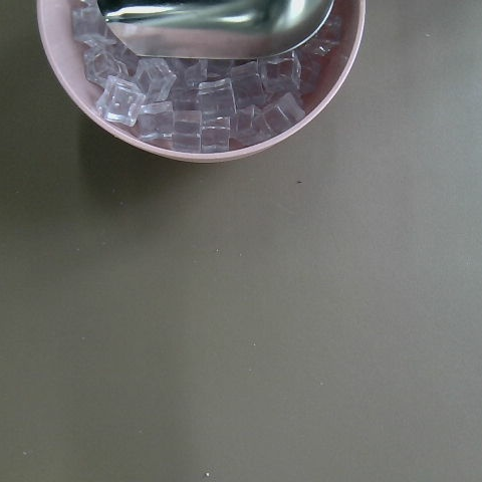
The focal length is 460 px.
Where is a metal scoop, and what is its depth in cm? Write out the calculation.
Pixel: (187, 29)
Opposite edges: (111, 29), (317, 29)
Size in pixels = 317 - 111 = 206 px
Actual size ~ 13.0 cm
Distance from the camera = focal length * actual size / size in pixels = 460 * 13.0 / 206 = 29.0 cm
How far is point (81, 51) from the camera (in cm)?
31.7
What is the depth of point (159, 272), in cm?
35.9
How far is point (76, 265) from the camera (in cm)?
35.8
